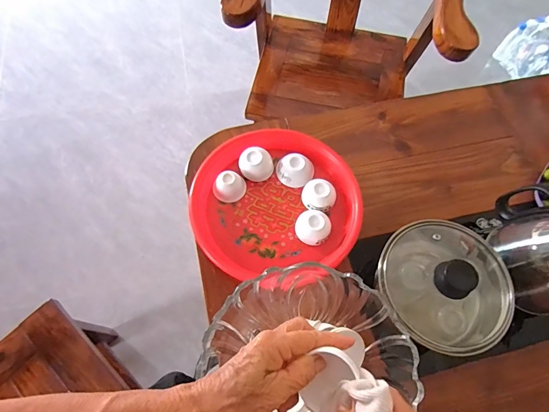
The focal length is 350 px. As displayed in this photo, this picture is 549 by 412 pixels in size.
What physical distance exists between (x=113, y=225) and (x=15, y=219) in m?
0.36

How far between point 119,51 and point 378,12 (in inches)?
49.46

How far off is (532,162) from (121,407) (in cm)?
70.5

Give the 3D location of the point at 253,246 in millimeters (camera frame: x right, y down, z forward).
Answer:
(-31, 60, 530)

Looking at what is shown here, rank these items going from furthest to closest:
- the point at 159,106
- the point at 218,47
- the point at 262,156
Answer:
the point at 218,47 > the point at 159,106 > the point at 262,156

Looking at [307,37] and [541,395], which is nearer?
[541,395]

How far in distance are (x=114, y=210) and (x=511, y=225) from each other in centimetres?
124.4

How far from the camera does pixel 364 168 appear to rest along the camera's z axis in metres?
0.60

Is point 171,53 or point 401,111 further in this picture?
point 171,53

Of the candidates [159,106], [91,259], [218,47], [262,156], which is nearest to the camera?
[262,156]

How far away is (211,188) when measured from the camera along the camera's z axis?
56.5 cm

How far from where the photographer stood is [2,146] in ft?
4.73

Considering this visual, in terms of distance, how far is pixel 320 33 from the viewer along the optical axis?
4.012 ft

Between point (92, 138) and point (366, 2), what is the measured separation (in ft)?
4.82

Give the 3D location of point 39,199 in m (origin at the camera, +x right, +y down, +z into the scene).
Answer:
(-0.892, -0.026, 1.349)

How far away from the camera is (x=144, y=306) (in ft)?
3.88

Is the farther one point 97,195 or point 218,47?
point 218,47

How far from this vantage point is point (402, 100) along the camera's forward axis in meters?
0.67

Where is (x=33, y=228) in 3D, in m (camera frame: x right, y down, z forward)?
(-0.877, 0.082, 1.290)

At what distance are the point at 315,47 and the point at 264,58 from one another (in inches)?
7.91

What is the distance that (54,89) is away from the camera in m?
1.55

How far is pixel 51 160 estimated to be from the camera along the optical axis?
1.42m

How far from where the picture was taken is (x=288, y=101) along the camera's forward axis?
3.548 ft
